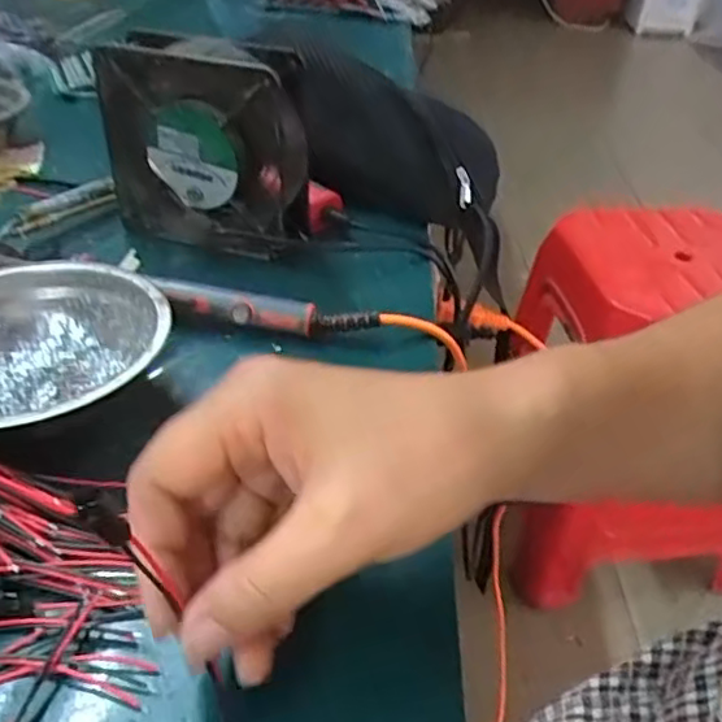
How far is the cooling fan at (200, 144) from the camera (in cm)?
46.3
